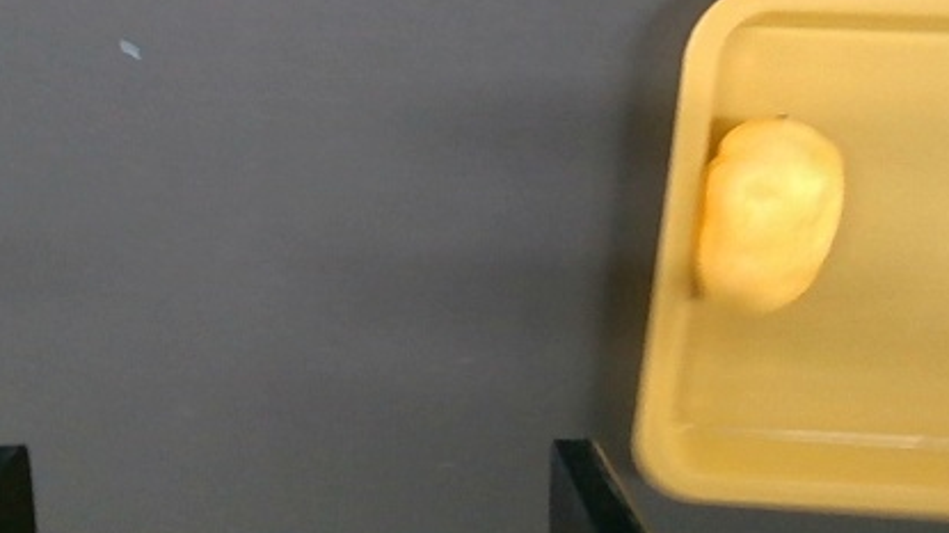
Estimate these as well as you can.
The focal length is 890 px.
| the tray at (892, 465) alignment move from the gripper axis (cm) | right 29.1; down 11.8 |
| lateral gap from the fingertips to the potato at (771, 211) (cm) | right 19.5 |
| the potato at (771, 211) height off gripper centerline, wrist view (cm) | up 2.2 |
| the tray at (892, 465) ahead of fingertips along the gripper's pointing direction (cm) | 28.1 |
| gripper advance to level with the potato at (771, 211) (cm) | 22.7 |
